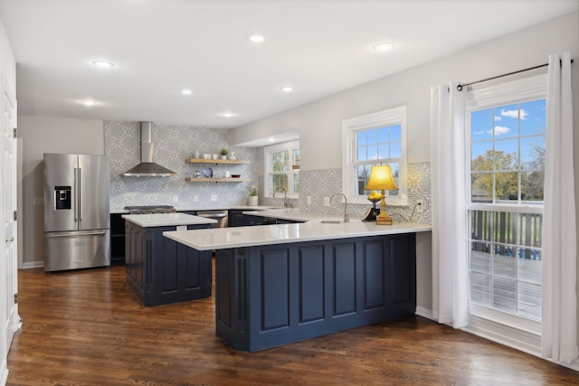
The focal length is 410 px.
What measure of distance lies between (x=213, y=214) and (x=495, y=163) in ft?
15.8

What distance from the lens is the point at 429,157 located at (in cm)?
375

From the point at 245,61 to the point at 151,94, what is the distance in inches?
70.2

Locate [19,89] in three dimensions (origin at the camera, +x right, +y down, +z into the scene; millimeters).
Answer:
(-3048, -1174, 4613)

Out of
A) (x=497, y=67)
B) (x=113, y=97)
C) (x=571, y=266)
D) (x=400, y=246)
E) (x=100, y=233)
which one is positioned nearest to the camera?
(x=571, y=266)

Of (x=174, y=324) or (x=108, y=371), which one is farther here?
(x=174, y=324)

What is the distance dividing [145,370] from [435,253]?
8.15 ft

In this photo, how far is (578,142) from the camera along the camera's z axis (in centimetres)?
268

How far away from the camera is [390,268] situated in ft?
12.2

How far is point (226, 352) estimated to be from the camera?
9.80ft

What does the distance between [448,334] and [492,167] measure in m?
1.41

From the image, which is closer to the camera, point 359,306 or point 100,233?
point 359,306

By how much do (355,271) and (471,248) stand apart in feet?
3.41

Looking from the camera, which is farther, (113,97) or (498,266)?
(113,97)

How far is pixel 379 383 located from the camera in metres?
2.51

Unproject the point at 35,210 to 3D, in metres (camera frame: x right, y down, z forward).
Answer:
(-3.89, 0.26, 6.27)

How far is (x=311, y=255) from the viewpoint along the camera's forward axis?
325cm

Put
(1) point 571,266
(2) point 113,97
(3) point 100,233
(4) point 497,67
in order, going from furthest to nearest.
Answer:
1. (3) point 100,233
2. (2) point 113,97
3. (4) point 497,67
4. (1) point 571,266

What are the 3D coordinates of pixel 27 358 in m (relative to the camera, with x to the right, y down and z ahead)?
(-1.86, 1.17, 2.90)

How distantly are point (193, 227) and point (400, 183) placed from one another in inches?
87.2

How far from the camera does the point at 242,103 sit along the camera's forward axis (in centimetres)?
553

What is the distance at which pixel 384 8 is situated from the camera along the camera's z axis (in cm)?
264

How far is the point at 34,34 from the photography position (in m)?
3.02
